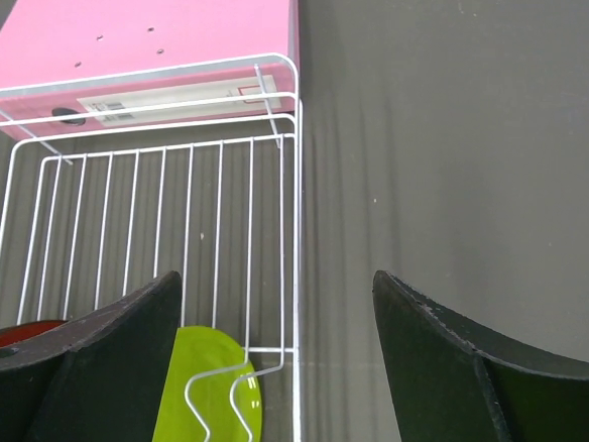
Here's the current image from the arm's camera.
Which sits in front relative to the camera, point (61,172) or point (326,417)? Answer in a sentence.
Weighing point (61,172) against point (326,417) for camera distance, the nearer is point (326,417).
Is point (306,48) nearer than 0.19 meters to the camera or not? (Y/N)
N
Is point (554,18) less than 0.9 meters away from where the picture was taken? (Y/N)
Y
